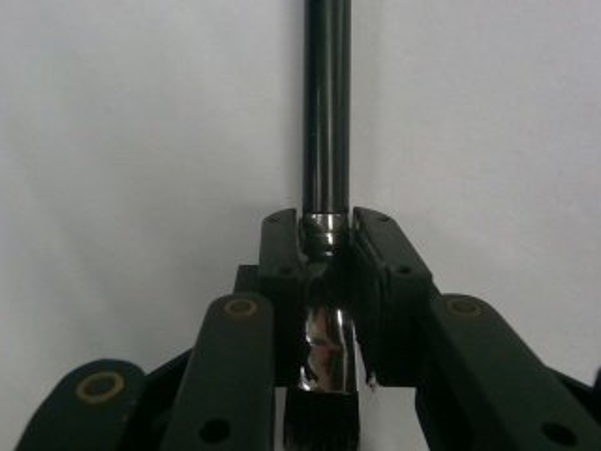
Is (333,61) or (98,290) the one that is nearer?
(333,61)

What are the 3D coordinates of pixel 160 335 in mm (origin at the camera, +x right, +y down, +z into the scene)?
(-40, 31, 114)

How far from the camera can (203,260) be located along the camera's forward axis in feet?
0.373

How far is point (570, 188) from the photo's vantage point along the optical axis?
0.367 feet

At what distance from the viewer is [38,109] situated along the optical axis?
0.375 feet

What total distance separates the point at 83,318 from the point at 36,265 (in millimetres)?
21

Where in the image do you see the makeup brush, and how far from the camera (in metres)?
(325, 113), 0.088 metres

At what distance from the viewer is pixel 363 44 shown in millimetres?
112

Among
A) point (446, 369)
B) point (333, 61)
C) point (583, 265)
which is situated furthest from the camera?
point (583, 265)

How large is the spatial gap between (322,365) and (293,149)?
0.190ft

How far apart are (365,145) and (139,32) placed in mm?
71

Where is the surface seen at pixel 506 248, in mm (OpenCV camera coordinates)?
(56, 6, 112)

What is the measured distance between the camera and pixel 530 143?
11.2 cm

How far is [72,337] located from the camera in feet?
0.376

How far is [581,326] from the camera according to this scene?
4.43 inches

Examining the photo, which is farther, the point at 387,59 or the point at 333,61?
the point at 387,59

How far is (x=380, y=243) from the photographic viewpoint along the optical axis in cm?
8.2

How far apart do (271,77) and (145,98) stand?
0.036 meters
